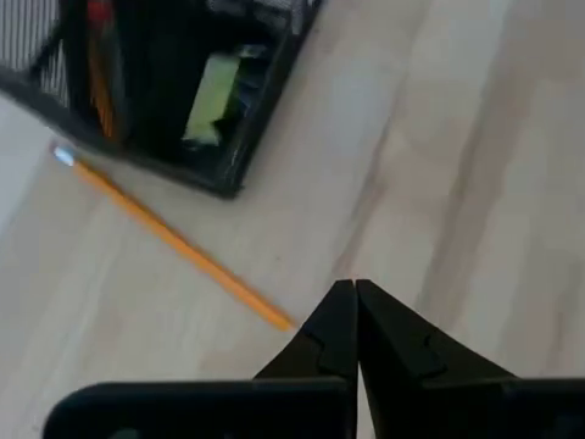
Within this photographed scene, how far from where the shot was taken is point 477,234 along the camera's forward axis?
0.212 m

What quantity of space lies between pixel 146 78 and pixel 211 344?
0.164m

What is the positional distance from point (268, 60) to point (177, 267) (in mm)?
133

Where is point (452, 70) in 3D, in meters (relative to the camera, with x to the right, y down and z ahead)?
(0.098, -0.091, 0.236)

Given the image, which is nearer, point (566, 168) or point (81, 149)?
point (566, 168)

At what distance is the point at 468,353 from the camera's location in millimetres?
64

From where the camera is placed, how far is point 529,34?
0.236 m

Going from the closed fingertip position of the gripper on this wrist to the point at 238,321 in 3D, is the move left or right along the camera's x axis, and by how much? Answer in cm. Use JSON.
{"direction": "left", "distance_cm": 4.6}

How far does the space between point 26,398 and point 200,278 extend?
112mm

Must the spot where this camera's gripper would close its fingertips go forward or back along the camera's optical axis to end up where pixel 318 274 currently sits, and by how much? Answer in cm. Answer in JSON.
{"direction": "forward", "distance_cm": 10.8}

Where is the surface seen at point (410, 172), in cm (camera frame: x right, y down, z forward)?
(6.8, -2.7, 22.4)

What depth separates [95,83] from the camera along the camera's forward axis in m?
0.252

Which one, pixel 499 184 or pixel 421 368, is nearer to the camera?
pixel 421 368

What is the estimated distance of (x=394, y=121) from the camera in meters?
0.232

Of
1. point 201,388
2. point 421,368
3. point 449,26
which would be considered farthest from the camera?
point 449,26

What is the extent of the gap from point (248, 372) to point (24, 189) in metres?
0.175

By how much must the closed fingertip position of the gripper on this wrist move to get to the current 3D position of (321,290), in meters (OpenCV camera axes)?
(-0.001, 0.019, 0.106)

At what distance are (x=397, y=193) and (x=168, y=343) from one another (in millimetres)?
151

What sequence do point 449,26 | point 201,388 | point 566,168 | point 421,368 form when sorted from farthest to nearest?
point 449,26 → point 566,168 → point 421,368 → point 201,388

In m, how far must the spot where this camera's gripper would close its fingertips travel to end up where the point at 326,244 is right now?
0.111

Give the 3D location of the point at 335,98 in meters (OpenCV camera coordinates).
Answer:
(0.027, -0.074, 0.240)

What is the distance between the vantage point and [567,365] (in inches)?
7.55

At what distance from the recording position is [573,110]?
0.727 feet

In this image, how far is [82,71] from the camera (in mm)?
255

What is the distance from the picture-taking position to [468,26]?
24.1 cm
